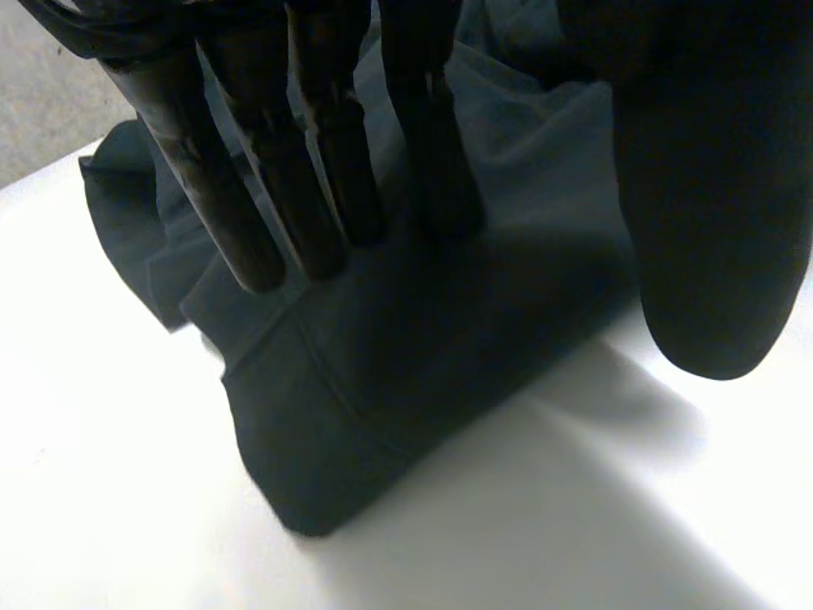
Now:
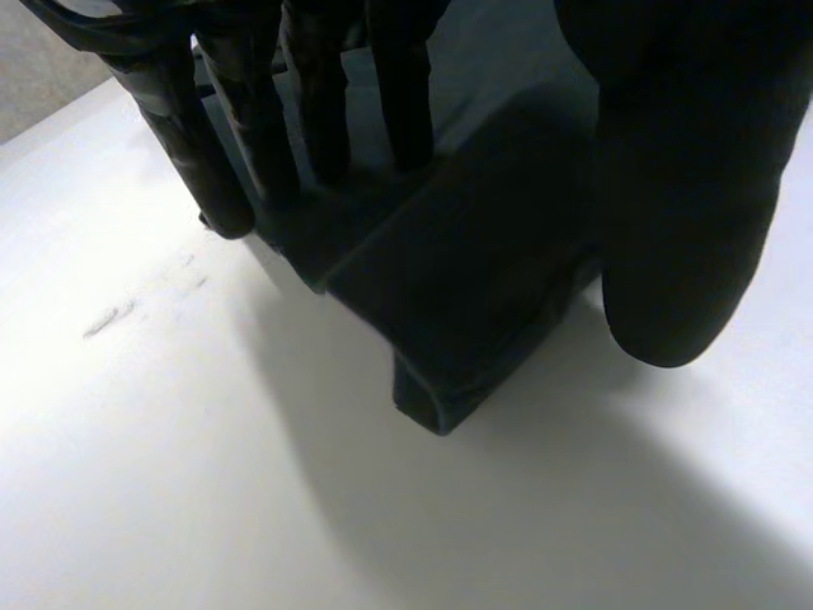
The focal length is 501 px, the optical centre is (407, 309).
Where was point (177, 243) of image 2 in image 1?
[44, 384]
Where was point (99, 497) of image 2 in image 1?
out of view
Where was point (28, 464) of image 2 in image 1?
out of view
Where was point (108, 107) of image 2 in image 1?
[57, 187]
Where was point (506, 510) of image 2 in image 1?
out of view
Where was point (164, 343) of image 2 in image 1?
out of view
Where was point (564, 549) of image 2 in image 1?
out of view
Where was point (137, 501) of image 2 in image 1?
out of view
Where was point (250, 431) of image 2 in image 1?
out of view
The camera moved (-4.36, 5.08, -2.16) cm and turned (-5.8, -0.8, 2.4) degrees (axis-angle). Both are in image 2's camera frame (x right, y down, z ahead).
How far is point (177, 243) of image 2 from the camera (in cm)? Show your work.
Same point in image 1: (44, 384)
Lens distortion: small
With the camera's turn undone = (44, 384) rotated by (5.8, 0.8, -2.4) degrees = (61, 347)
Parallax in x = 61 - 177 = -116 px
Pixels from centre = 61 - 407 = -346 px
Depth = (focal length × move right - pixels from centre × move ahead) / parallax = (501 × (-4.36) - (-346) × (-2.16)) / (-116) = (-2184.36 - 747.36) / (-116) = -2931.72 / (-116) = 25.3 cm
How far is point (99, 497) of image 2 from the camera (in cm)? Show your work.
Same point in image 1: out of view, so can't triangulate
Depth ≈ 15.6 cm
